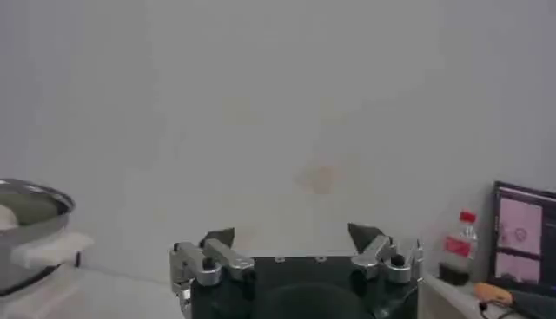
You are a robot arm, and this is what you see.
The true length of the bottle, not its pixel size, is 16.5cm.
